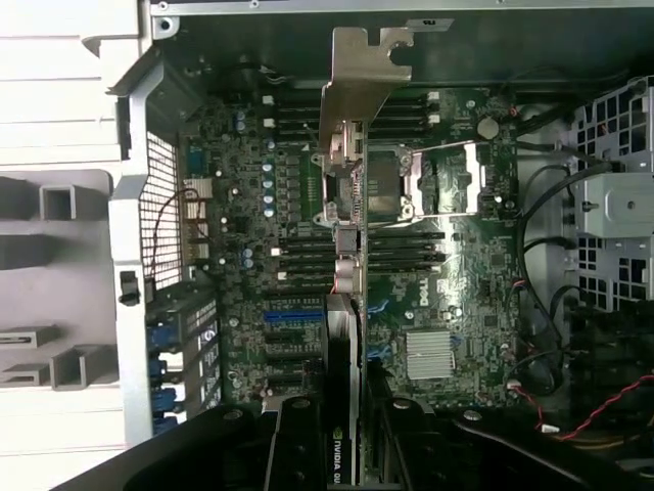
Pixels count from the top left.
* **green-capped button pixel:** no green-capped button in this image
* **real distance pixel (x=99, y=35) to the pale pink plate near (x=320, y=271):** no pale pink plate visible
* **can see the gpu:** true
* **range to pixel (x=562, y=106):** 38.6 cm
